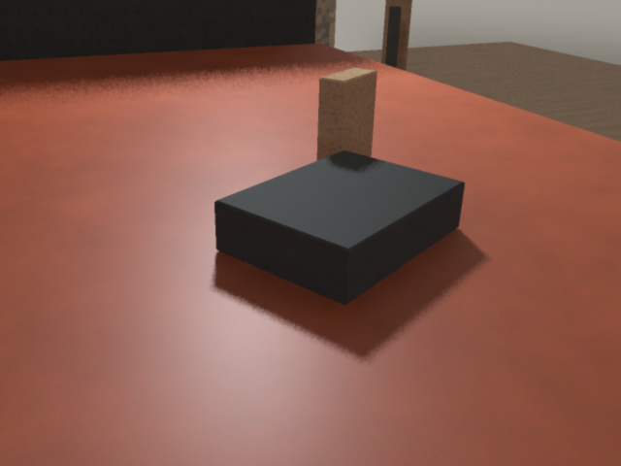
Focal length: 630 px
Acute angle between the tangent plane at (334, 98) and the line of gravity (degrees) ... 0
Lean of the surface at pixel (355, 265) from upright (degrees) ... 0
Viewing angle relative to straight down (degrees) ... 65
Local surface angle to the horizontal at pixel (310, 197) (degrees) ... 0
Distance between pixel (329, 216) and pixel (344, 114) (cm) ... 9
